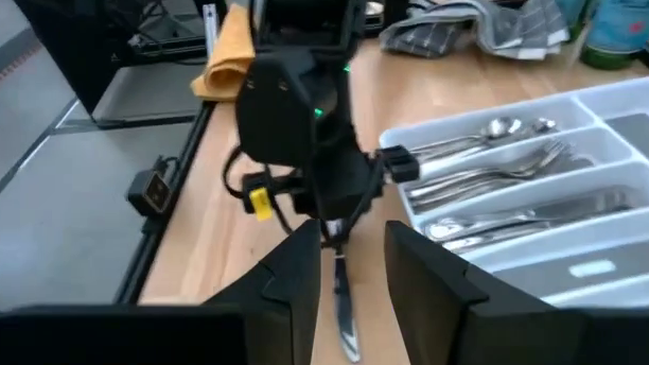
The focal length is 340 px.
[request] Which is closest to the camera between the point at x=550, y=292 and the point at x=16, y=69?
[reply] point at x=550, y=292
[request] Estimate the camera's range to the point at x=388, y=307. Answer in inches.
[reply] 13.6
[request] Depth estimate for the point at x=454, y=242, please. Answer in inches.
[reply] 14.6
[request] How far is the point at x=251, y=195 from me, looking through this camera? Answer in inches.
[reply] 13.5
